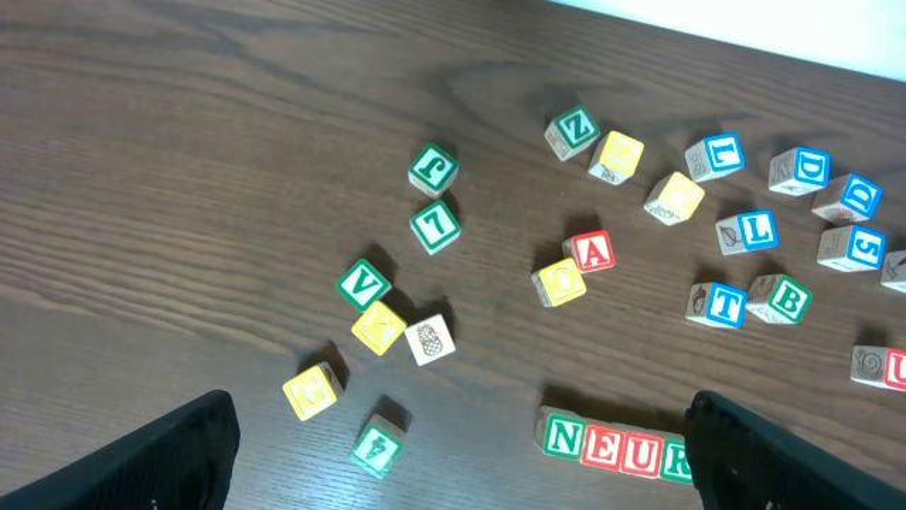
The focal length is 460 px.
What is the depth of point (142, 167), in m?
0.378
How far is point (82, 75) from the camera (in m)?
0.385
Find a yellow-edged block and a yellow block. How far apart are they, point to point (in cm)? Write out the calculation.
Yellow-edged block: at (313, 388), depth ≈ 33.5 cm
Yellow block: at (378, 326), depth ≈ 34.3 cm
Difference across the image ≈ 6.4 cm
Depth difference = 34.3 - 33.5 = 0.8 cm
Total distance = √(difference across the image² + depth difference²) = √(6.4² + 0.8²) = 6.4 cm
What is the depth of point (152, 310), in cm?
36.3
